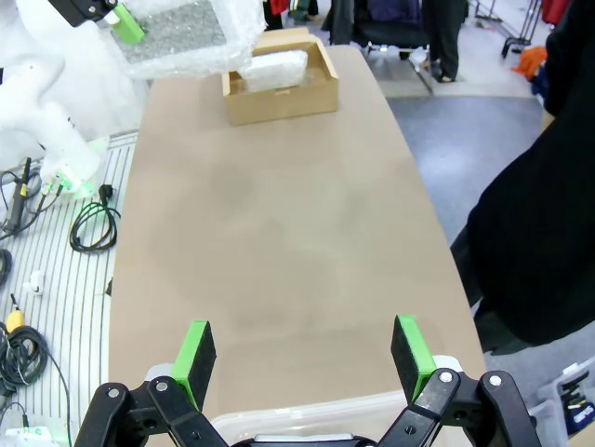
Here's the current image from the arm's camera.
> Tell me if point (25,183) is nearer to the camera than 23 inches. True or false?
false
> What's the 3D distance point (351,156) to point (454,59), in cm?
210.6
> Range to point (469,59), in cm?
242.0
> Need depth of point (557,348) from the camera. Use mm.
1243
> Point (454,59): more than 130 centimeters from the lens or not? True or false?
true
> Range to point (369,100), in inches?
29.5
